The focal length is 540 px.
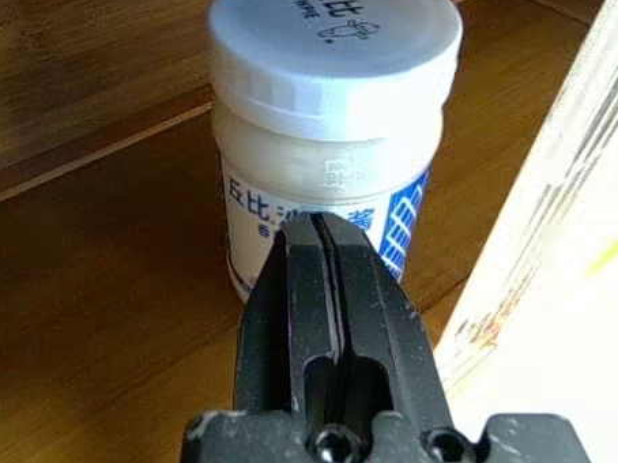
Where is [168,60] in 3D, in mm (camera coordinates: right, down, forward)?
(-63, -77, 235)

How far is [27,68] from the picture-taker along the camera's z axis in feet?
0.637

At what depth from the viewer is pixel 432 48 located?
0.114 metres

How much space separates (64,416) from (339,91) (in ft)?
0.388

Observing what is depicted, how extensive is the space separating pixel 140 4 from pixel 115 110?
0.048 metres

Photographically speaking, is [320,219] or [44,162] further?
[44,162]

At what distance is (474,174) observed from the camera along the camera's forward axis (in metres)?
0.225

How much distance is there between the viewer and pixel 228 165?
0.433 feet

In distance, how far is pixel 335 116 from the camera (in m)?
0.110

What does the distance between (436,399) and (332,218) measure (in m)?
0.046

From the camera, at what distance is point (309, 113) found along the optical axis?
11.0 cm

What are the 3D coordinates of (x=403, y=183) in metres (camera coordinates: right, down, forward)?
(0.023, -0.012, 0.132)

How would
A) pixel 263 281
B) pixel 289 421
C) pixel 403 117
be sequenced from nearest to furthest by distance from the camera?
1. pixel 289 421
2. pixel 263 281
3. pixel 403 117

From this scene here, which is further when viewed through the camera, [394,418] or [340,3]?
[340,3]

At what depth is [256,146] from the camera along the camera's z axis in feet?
0.400

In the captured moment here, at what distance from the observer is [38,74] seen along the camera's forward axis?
0.198 metres

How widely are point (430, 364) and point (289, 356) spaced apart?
0.020 metres

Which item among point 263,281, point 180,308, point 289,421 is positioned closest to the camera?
point 289,421

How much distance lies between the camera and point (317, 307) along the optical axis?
3.14 inches

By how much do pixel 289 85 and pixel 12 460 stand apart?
0.123 meters

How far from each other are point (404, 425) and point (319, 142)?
69mm

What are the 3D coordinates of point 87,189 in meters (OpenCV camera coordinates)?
(-0.090, -0.017, 0.212)

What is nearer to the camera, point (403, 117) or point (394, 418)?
point (394, 418)
